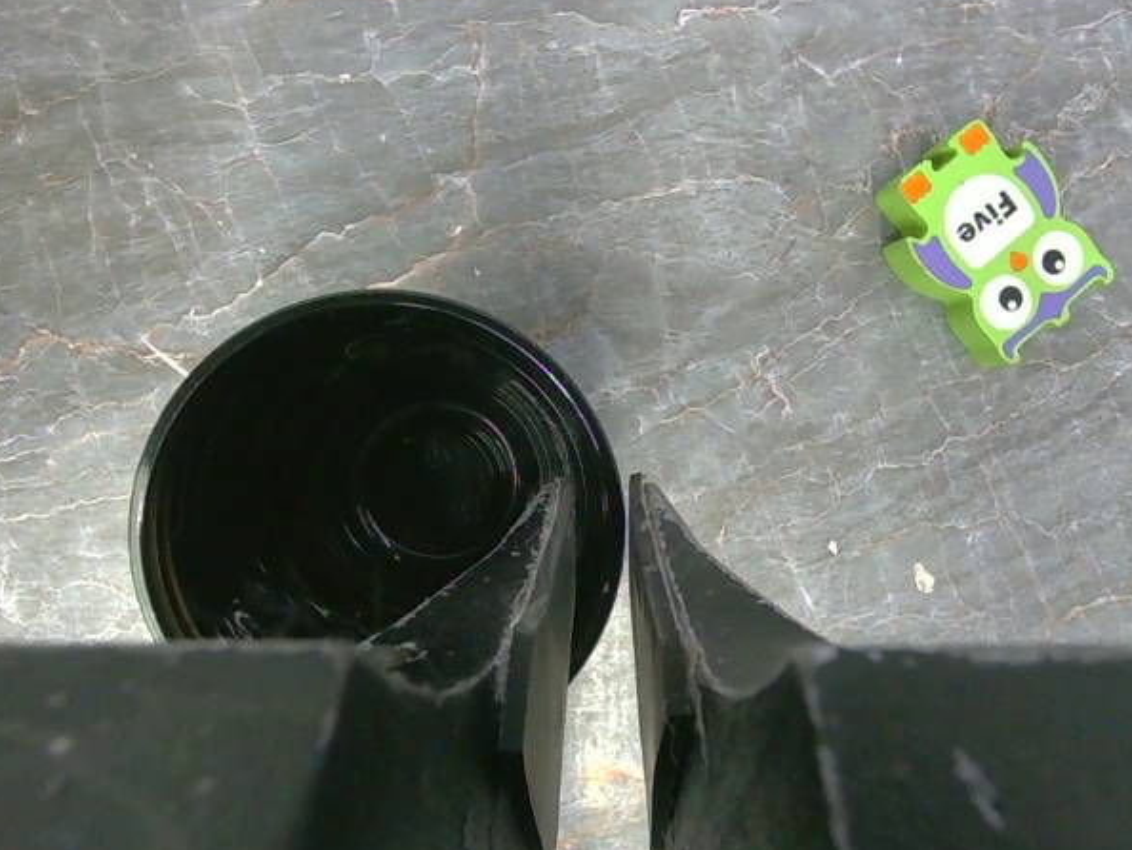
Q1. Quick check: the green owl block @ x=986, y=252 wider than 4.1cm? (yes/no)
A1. Yes.

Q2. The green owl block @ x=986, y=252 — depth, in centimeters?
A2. 26.0cm, roughly.

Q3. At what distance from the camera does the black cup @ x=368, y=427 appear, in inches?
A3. It's 8.4in away.

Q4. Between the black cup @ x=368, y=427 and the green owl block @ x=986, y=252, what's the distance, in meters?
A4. Around 0.195m.

